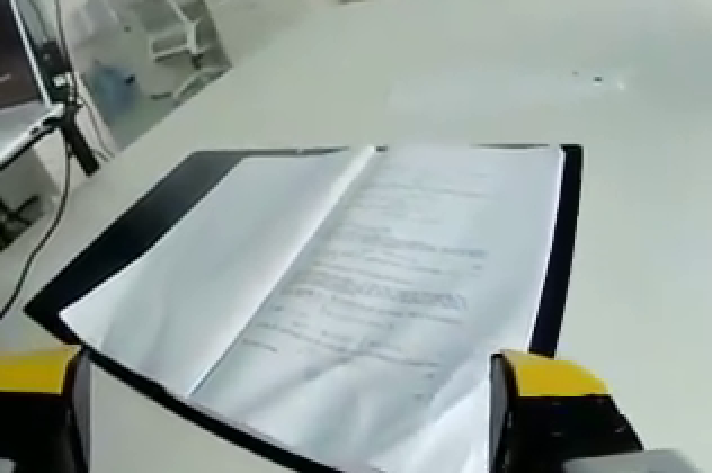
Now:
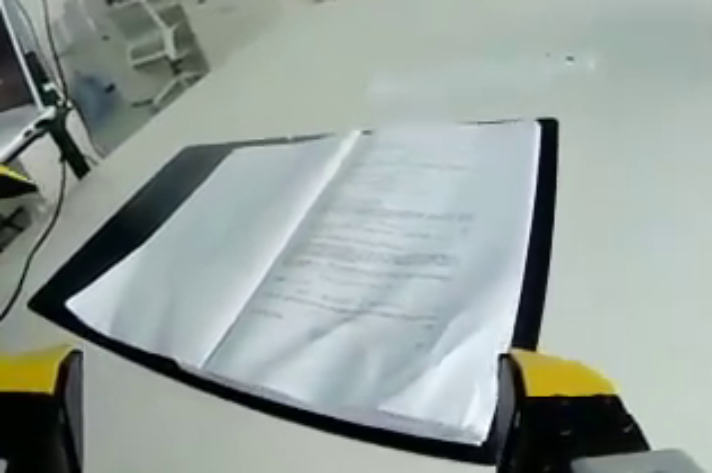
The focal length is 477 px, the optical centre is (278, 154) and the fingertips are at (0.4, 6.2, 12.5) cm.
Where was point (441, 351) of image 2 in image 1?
[440, 405]
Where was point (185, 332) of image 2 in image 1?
[177, 355]
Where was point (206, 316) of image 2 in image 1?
[201, 339]
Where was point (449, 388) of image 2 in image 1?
[444, 447]
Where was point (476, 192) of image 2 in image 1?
[492, 224]
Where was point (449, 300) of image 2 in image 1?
[454, 345]
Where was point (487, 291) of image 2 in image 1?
[496, 336]
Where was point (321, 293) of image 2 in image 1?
[319, 328]
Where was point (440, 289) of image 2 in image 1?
[446, 332]
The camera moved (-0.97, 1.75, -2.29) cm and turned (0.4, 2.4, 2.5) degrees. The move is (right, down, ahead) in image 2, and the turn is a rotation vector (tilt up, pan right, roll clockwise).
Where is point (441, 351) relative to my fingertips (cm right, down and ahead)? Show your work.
Match in image 1: (440, 405)
Lens distortion: too large to triangulate
Depth by eye ≈ 23.0 cm
Right of the camera ≈ 8.7 cm
Down from the camera ≈ 10.6 cm
Offset = (right, down, depth) - fingertips = (8.7, 10.6, 23.0) - (0.4, 6.2, 12.5) = (8.3, 4.4, 10.5) cm
Between the fingers? no
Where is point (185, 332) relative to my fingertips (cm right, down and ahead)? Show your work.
Match in image 1: (177, 355)
Lens distortion: too large to triangulate
Depth by eye ≈ 33.0 cm
Right of the camera ≈ -6.9 cm
Down from the camera ≈ 13.1 cm
Offset = (right, down, depth) - fingertips = (-6.9, 13.1, 33.0) - (0.4, 6.2, 12.5) = (-7.3, 6.9, 20.5) cm
Between the fingers? no
